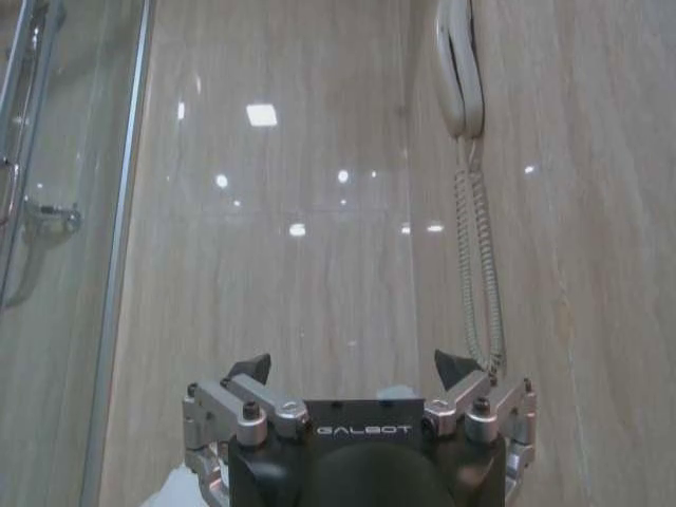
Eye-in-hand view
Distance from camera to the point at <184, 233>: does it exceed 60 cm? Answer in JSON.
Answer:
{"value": true}
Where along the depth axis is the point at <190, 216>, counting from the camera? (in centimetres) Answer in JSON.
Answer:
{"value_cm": 82.6}
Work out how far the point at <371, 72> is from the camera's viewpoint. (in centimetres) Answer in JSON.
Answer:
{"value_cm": 88.7}
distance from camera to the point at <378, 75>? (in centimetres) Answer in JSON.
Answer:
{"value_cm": 88.4}
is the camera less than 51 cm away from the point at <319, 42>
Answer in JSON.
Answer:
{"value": false}
